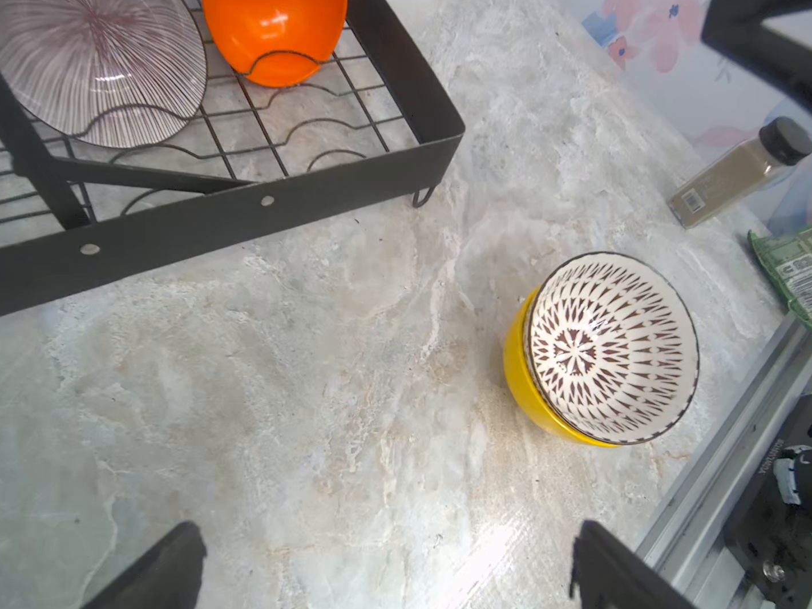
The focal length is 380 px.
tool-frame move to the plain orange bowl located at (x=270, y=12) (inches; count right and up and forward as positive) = [-3.6, 6.2, 12.7]
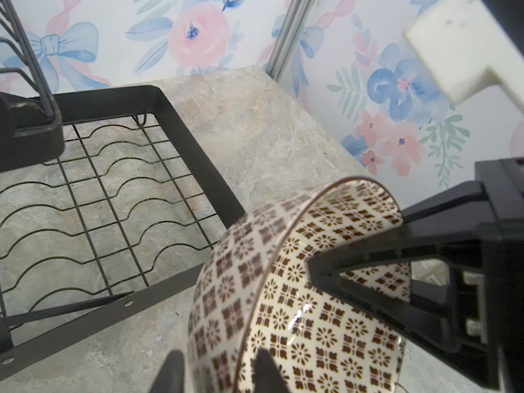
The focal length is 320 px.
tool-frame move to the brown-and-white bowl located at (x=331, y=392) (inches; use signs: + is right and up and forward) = [2.3, -2.8, 1.4]
